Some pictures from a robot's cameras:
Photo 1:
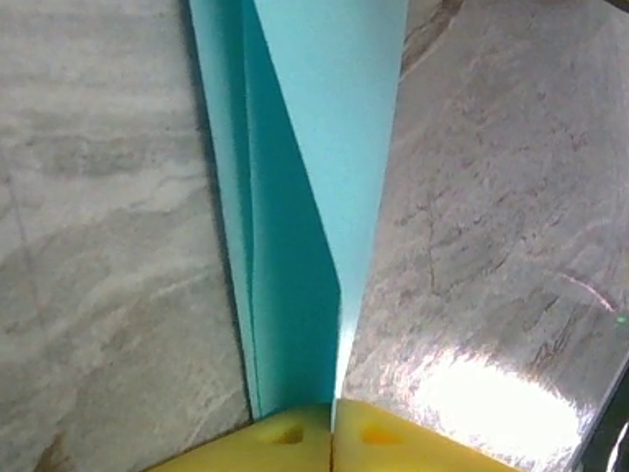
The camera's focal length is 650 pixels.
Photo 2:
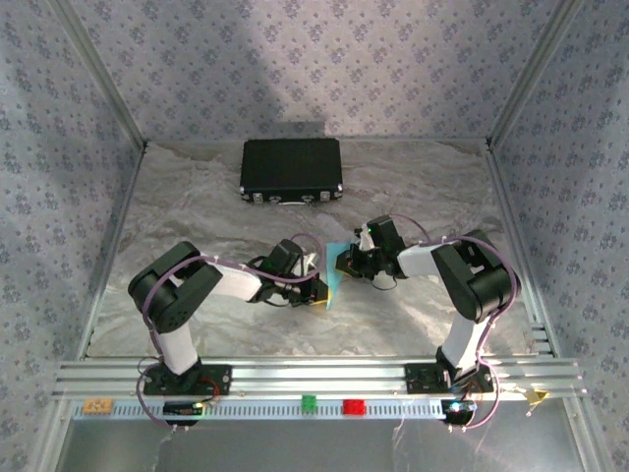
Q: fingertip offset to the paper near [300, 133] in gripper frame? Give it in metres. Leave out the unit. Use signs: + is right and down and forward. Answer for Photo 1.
[-0.003, -0.045, 0.006]
